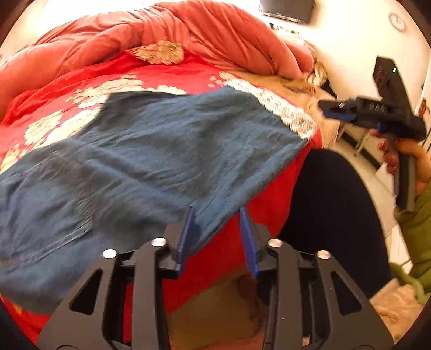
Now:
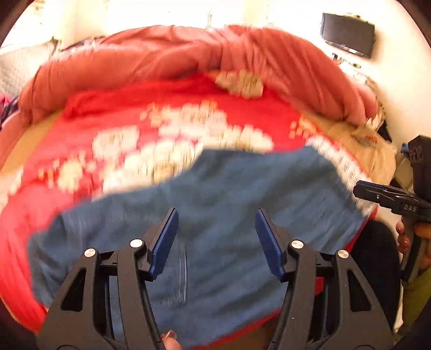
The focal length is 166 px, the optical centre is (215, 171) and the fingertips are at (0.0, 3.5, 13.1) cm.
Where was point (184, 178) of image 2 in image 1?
[89, 128]
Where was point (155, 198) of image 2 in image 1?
[59, 149]
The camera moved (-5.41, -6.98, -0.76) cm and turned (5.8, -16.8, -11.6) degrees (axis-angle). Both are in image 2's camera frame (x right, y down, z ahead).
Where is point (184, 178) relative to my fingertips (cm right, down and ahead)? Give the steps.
In image 1: (89, 128)
Lens distortion: too large to triangulate
Estimated depth ≈ 21.4 cm
Right of the camera = (x - centre x) * depth / focal length = (184 - 215) * 21.4 / 166 = -4.0 cm
Down from the camera = (y - centre y) * depth / focal length = (178 - 171) * 21.4 / 166 = 0.9 cm
Offset = (right, down, depth) - fingertips = (-4.0, 0.9, 21.4) - (0.0, 3.5, 13.1) = (-4.0, -2.6, 8.3) cm
Is that point where the fingertips would close? no
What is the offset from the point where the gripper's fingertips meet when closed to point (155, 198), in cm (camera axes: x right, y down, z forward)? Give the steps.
In image 1: (59, 149)
Lens distortion: too large to triangulate
Estimated depth ≈ 18.2 cm
Right of the camera ≈ -6.9 cm
Down from the camera ≈ 3.1 cm
Offset = (right, down, depth) - fingertips = (-6.9, 3.1, 18.2) - (0.0, 3.5, 13.1) = (-6.9, -0.4, 5.1) cm
Is that point where the fingertips would close? no
